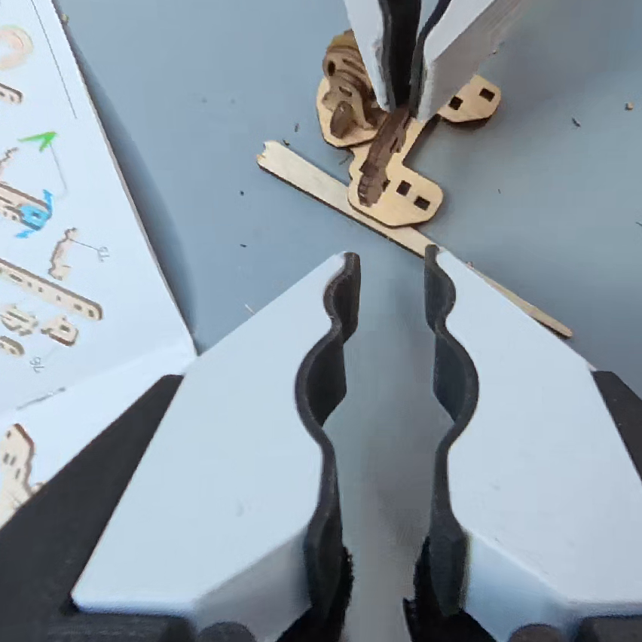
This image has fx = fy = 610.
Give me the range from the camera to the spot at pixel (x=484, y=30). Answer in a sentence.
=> The spot at pixel (x=484, y=30) lies at roughly 11.9 cm from the camera.
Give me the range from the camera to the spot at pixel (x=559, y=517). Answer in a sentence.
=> The spot at pixel (x=559, y=517) lies at roughly 6.9 cm from the camera.
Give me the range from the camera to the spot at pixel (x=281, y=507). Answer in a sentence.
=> The spot at pixel (x=281, y=507) lies at roughly 7.5 cm from the camera.
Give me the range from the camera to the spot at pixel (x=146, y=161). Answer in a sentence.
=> The spot at pixel (x=146, y=161) lies at roughly 18.6 cm from the camera.
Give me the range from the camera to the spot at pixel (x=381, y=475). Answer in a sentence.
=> The spot at pixel (x=381, y=475) lies at roughly 16.4 cm from the camera.
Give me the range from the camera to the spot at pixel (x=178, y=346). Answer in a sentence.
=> The spot at pixel (x=178, y=346) lies at roughly 17.4 cm from the camera.
